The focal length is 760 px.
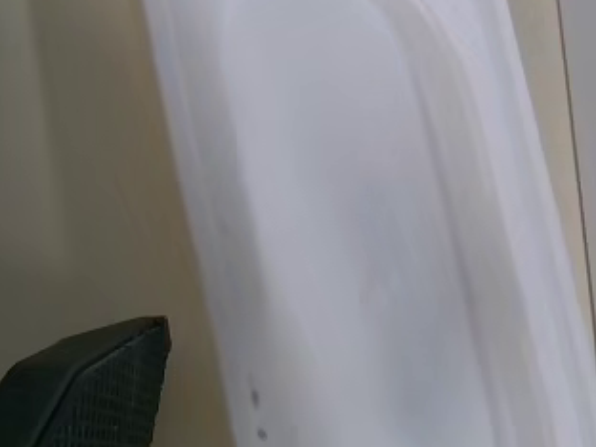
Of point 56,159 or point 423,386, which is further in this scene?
point 423,386

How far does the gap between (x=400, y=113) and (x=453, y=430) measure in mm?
61

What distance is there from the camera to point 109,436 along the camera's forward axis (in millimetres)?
80

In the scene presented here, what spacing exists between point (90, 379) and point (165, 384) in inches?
1.25

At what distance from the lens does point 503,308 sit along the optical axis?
0.150 m

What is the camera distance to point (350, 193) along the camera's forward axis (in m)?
0.138

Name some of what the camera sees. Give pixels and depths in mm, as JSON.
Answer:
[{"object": "moulded white plastic insert", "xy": [379, 312], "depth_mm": 133}]

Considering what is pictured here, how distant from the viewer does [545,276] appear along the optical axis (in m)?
0.159

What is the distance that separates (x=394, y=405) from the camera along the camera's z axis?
0.129 m

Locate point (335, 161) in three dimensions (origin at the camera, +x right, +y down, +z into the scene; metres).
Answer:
(0.007, -0.011, 0.138)

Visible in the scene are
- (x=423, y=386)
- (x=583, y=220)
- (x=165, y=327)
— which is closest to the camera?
(x=165, y=327)

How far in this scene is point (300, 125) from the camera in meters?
0.136

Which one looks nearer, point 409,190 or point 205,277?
point 205,277

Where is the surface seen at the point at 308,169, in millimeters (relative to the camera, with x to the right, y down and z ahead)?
(2, -9, 134)

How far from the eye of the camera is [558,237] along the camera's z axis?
167 mm

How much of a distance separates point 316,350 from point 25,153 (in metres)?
0.052

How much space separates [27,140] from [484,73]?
0.092m

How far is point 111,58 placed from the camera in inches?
4.73
